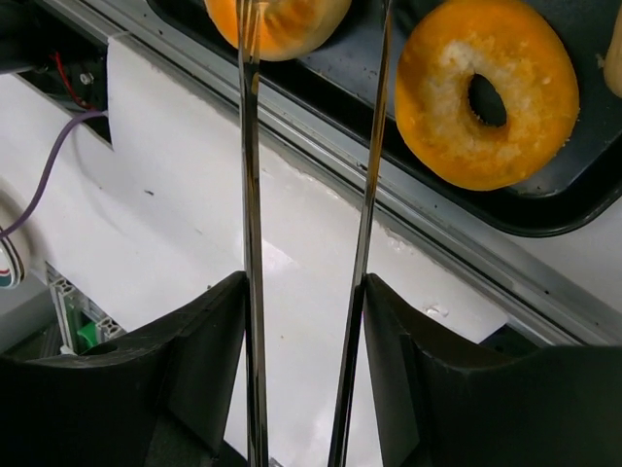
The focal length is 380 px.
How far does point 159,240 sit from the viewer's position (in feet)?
1.545

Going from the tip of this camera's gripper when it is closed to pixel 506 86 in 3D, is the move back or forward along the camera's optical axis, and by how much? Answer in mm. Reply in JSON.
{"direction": "forward", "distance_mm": 31}

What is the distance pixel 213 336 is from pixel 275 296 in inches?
11.95

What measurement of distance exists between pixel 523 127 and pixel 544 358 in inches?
7.07

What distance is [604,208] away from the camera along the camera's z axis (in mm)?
193

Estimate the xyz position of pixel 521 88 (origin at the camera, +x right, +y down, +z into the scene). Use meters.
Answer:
(0.094, -0.067, 0.177)

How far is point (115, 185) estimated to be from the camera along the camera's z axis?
460 millimetres

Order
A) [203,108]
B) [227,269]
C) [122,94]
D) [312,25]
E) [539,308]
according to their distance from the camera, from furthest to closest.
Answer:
[227,269] → [122,94] → [203,108] → [539,308] → [312,25]

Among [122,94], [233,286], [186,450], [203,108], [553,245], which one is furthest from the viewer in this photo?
[122,94]

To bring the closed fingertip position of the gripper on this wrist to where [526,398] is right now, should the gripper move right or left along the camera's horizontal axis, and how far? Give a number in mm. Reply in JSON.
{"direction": "right", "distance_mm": 26}

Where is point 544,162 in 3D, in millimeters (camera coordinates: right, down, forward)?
(113, -34, 190)

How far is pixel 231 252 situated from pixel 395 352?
0.338m

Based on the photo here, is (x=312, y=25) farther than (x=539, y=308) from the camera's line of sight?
No

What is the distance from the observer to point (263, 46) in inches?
8.98

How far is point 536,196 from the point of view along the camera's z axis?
0.229 meters

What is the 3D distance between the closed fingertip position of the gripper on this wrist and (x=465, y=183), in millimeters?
117

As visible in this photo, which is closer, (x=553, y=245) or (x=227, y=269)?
(x=553, y=245)

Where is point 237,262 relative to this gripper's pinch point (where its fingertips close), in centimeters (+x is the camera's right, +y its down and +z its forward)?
(-8.2, 1.5, 26.1)

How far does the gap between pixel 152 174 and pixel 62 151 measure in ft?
0.569

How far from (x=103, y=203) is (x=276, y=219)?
0.955 feet

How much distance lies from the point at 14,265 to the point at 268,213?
0.559m

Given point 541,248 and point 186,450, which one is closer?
point 186,450

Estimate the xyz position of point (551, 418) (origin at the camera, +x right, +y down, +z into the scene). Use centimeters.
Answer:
(2.1, 1.7, 3.4)

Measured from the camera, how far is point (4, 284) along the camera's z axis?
675mm

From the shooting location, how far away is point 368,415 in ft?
1.382

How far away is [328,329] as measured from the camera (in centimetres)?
38.4

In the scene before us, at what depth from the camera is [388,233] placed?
0.288m
